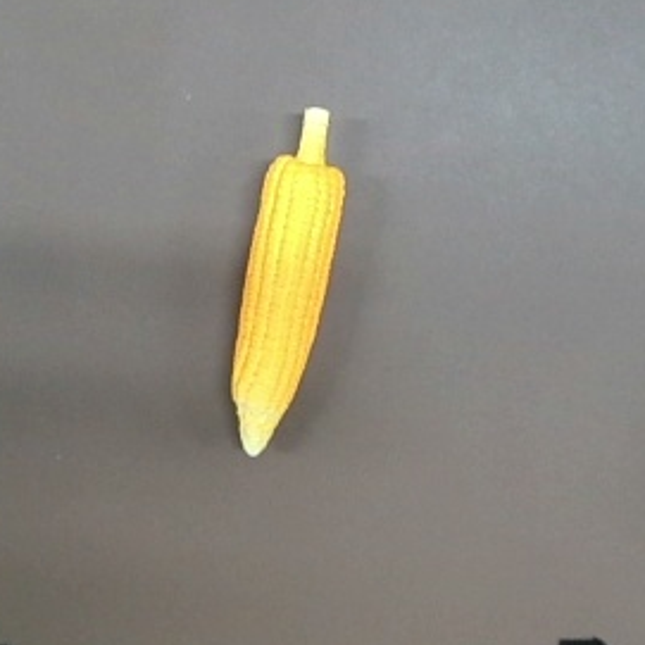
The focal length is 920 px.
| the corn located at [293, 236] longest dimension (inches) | 8.2 |
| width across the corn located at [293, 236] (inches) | 1.8 |
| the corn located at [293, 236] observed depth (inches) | 20.6 |
